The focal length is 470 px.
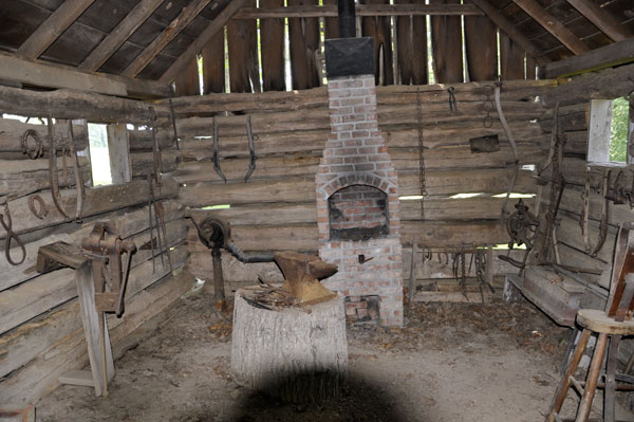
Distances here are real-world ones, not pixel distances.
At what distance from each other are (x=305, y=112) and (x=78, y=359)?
435cm

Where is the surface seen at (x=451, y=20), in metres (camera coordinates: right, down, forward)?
(2.01, -2.83, 7.06)

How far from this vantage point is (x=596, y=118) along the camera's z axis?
18.6ft

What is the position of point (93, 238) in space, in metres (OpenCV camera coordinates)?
(-2.11, 0.26, 4.48)

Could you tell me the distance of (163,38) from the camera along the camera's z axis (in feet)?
19.5

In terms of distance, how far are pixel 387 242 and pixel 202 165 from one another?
3.15 meters

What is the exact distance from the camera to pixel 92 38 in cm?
514

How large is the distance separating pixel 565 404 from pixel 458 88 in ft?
14.4

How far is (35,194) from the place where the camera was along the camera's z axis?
4.34 metres

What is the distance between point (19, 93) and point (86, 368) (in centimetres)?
285

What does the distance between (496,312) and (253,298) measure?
12.0 feet

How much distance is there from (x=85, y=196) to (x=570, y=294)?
5.19 metres

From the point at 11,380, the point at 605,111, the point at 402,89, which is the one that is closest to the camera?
the point at 11,380

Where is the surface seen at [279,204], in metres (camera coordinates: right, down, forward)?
(-0.58, -0.10, 7.29)

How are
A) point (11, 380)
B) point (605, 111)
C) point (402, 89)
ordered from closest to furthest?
point (11, 380) → point (605, 111) → point (402, 89)

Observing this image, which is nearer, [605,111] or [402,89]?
[605,111]

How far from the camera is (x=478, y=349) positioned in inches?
217

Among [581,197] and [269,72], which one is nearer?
[581,197]

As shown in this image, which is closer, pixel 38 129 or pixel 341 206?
pixel 38 129

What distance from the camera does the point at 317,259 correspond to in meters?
4.72

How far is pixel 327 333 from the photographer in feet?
14.7

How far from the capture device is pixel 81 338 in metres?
5.00

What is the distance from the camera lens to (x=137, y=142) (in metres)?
6.43
